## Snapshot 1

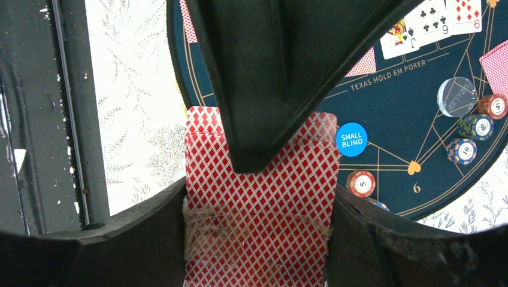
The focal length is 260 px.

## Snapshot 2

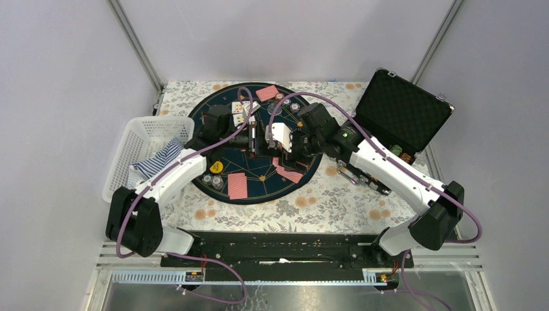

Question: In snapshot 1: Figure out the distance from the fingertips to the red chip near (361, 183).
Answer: 28.0 centimetres

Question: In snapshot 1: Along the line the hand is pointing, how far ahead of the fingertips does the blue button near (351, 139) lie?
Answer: 17.0 centimetres

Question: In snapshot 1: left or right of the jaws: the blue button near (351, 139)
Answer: Right

